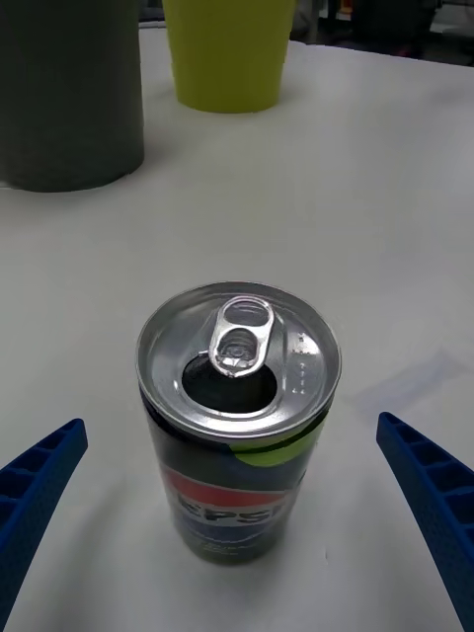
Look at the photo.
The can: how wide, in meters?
0.049 meters

